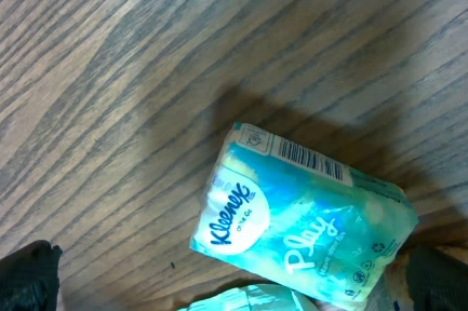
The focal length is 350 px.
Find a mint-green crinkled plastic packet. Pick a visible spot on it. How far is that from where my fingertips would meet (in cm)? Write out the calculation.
Where the fingertips would meet: at (240, 261), depth ≈ 9.5 cm
Mint-green crinkled plastic packet: at (305, 221), depth ≈ 12.7 cm
Forward = object depth − fingertip depth = 12.7 − 9.5 = 3.2 cm
Right of the fingertips ≈ 2.4 cm
Down from the fingertips ≈ -0.2 cm
Distance = √(forward² + right² + down²) = √(3.2² + 2.4² + (-0.2)²) = 4.0 cm
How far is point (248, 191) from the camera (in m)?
0.127
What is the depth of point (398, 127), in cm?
13.7
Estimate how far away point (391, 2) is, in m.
0.120
